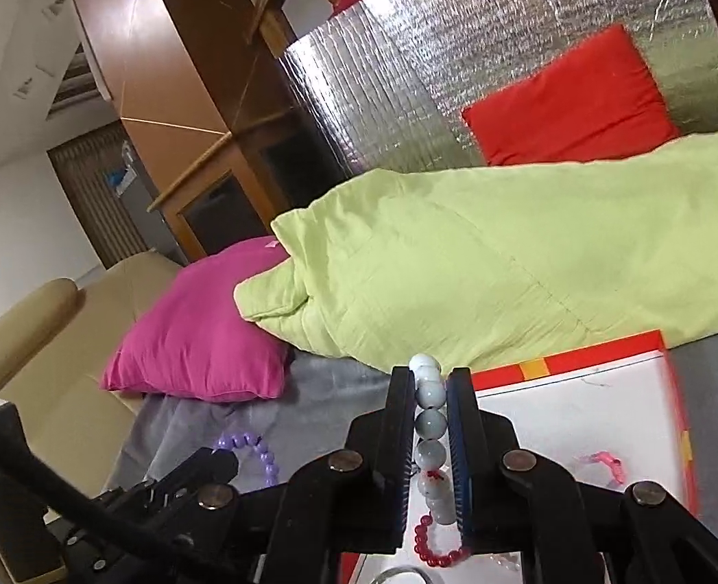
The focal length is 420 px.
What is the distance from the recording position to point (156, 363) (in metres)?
0.66

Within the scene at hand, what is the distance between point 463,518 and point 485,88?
0.93m

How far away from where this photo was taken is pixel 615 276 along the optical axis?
0.33 metres

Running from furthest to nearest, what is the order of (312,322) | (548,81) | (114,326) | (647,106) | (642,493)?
(114,326) > (548,81) > (647,106) > (312,322) > (642,493)

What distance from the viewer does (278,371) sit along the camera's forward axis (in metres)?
0.62

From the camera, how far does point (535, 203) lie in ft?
1.29

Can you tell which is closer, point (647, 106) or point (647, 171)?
point (647, 171)

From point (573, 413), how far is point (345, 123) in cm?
87.9

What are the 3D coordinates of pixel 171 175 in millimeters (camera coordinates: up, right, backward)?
(313, -537, -1069)

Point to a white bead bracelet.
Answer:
(433, 423)

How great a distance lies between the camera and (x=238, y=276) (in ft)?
2.40

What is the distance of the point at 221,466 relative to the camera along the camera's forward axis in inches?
8.71

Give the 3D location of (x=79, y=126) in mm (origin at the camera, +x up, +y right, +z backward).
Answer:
(1786, -3305, -3805)

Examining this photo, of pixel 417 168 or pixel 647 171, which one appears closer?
pixel 647 171

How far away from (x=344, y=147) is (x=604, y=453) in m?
0.94

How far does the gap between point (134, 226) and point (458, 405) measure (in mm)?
4940

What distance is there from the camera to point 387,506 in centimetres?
7.5

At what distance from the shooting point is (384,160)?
3.358ft
